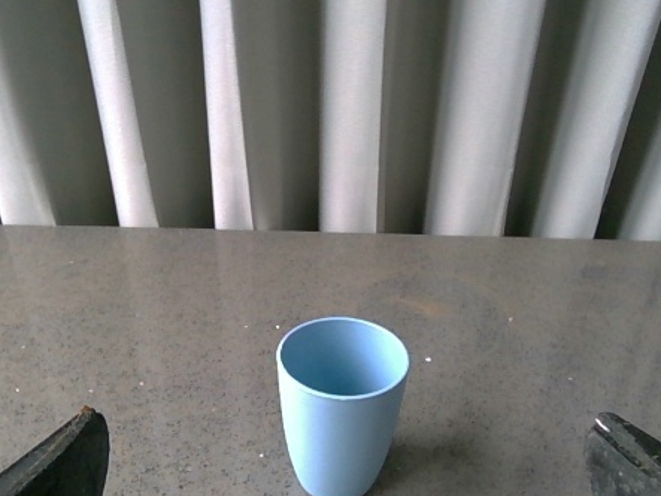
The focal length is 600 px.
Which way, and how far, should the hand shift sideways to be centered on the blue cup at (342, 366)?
Right 0.028m

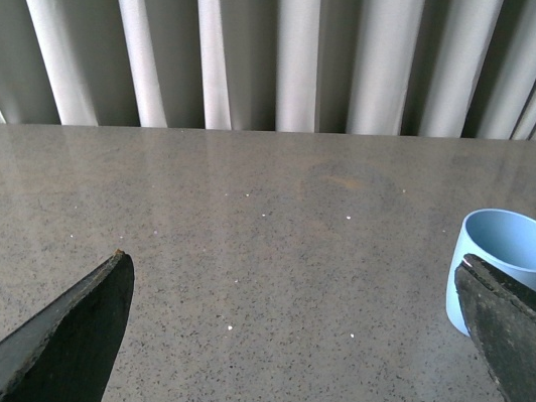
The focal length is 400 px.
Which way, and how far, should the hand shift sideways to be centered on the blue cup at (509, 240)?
Right 0.223m

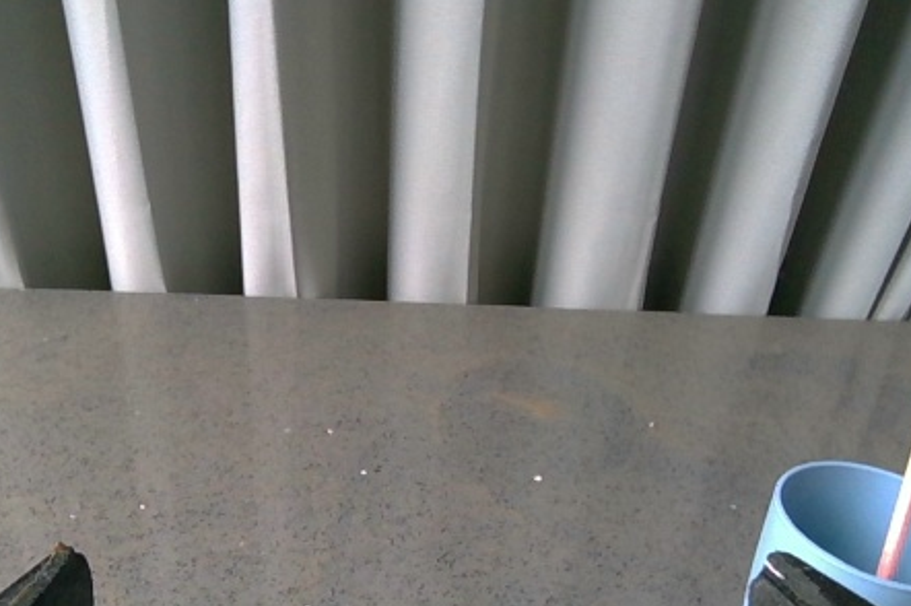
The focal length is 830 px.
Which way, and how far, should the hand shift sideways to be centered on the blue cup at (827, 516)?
Right 0.210m

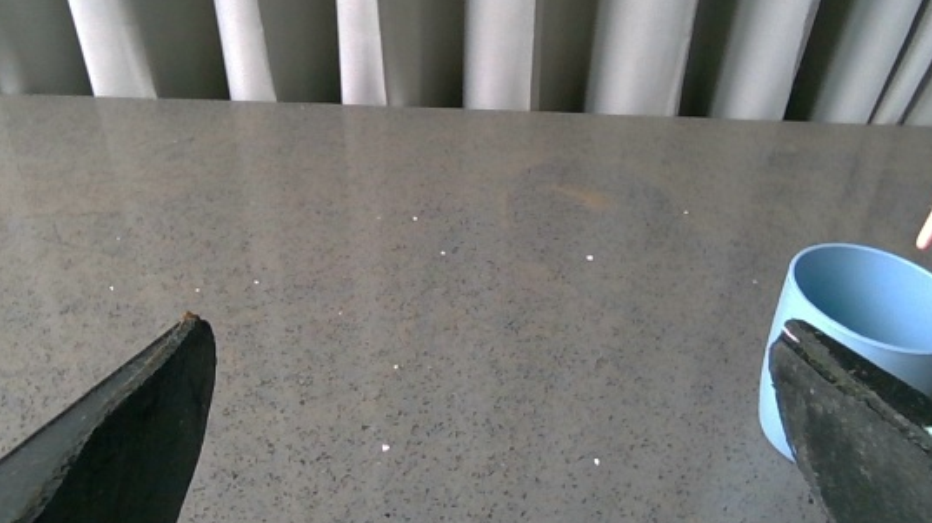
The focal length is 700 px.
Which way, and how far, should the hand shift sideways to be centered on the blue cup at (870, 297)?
Right 0.227m

